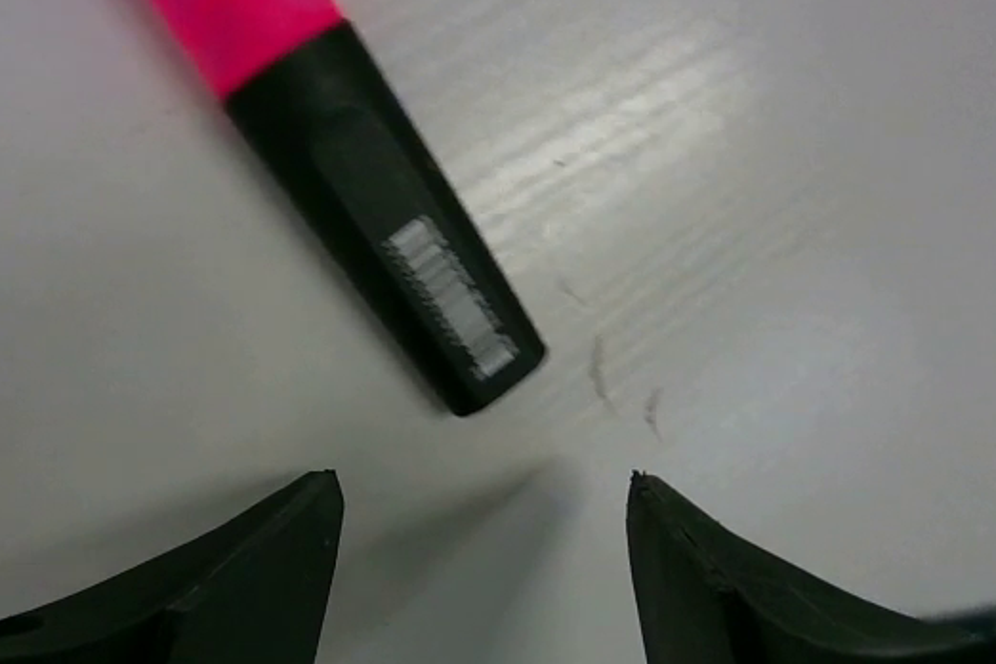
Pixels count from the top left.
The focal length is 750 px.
- How far are the pincers' tips from the pink cap, in mm?
- 94mm.
